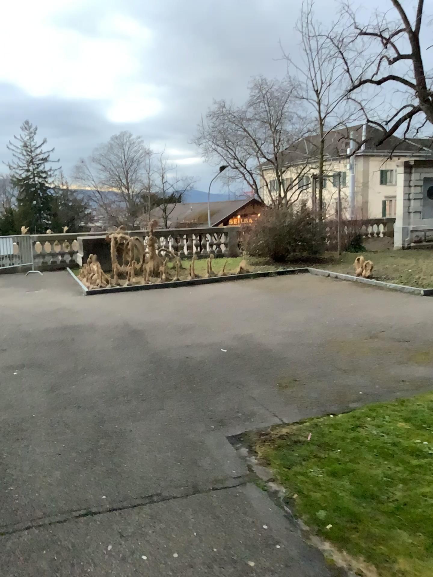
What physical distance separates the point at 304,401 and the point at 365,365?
3.31 ft

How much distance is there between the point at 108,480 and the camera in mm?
2688

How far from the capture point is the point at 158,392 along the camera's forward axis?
3.94 meters

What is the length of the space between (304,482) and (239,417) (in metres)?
0.92

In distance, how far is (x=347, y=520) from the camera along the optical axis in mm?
2273

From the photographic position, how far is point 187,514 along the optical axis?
239cm

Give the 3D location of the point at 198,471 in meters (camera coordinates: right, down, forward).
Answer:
(-0.10, 1.09, 2.77)

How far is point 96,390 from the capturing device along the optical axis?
4008 millimetres

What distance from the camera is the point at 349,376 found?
4176 millimetres

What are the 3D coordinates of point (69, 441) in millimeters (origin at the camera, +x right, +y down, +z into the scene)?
(-948, 1040, 3127)

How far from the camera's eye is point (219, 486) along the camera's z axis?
261cm

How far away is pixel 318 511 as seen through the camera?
92.8 inches

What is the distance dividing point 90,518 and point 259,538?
83cm

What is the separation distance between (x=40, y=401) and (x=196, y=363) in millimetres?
1490

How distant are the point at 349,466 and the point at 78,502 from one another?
1.49 metres

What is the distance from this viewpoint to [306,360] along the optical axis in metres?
4.64

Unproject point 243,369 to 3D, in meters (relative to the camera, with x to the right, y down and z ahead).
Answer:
(0.26, 0.81, 4.45)
